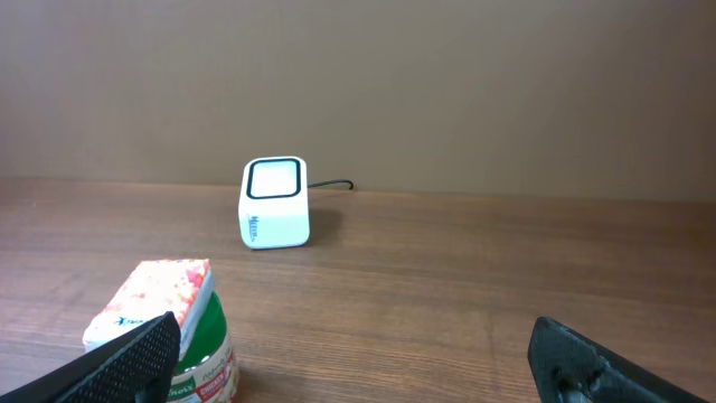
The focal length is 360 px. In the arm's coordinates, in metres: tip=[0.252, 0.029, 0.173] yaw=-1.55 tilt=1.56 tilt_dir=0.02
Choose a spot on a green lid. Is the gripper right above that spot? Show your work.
Green lid: pixel (209, 335)
Going straight down, the gripper lands: below the picture
Gap right in the picture ≈ -0.102 m
Gap up in the picture ≈ 0.112 m
Picture right, in the arm's axes = (cos(yaw), sin(yaw)) = (cos(-1.55), sin(-1.55)) = (0.021, -1.000)
Picture up, in the arm's axes = (-sin(yaw), cos(yaw)) = (1.000, 0.021)
Move = gap right · picture right + gap up · picture up = -0.102 · (0.021, -1.000) + 0.112 · (1.000, 0.021) = (0.110, 0.104) m
Goal = tip + move = (0.252, 0.029) + (0.110, 0.104) = (0.362, 0.133) m
Length of the move = √(0.110² + 0.104²) = 0.151 m
Lined up (within 0.02 m)? 0.151 ≥ 0.02, so no
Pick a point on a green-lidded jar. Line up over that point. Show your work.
Green-lidded jar: pixel (205, 380)
Going straight down, the gripper lands: below the picture
Gap right in the picture ≈ -0.104 m
Gap up in the picture ≈ 0.097 m
Picture right, in the arm's axes = (cos(yaw), sin(yaw)) = (cos(-1.55), sin(-1.55)) = (0.021, -1.000)
Picture up, in the arm's axes = (-sin(yaw), cos(yaw)) = (1.000, 0.021)
Move = gap right · picture right + gap up · picture up = -0.104 · (0.021, -1.000) + 0.097 · (1.000, 0.021) = (0.095, 0.106) m
Goal = tip + move = (0.252, 0.029) + (0.095, 0.106) = (0.347, 0.135) m
Length of the move = √(0.095² + 0.106²) = 0.142 m
Already lined up (within 0.02 m)? 0.142 ≥ 0.02, so no
